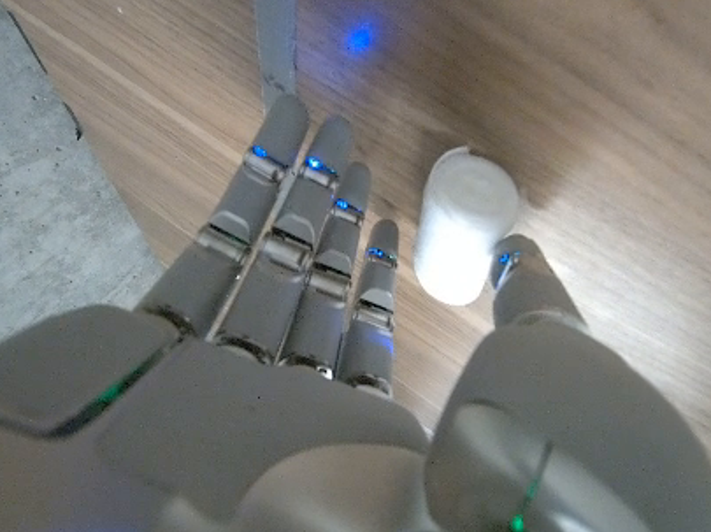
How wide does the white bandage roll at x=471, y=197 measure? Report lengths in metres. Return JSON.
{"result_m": 0.03}

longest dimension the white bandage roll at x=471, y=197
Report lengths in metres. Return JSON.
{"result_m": 0.05}

